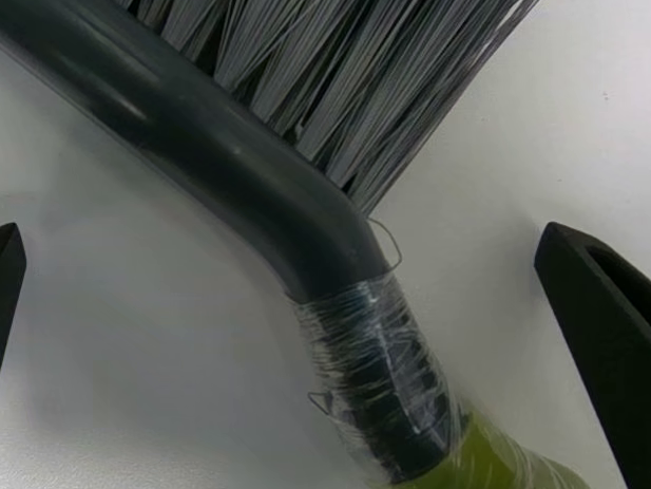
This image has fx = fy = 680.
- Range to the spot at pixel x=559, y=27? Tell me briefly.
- Estimated at 0.141 metres.
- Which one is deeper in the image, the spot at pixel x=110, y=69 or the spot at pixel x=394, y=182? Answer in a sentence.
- That would be the spot at pixel x=394, y=182.
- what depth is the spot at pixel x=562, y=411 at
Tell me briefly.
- Depth: 0.142 metres.
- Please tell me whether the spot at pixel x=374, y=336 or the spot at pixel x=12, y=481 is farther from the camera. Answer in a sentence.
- The spot at pixel x=12, y=481 lies farther out.
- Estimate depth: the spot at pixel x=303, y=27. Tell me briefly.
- 0.116 metres from the camera.
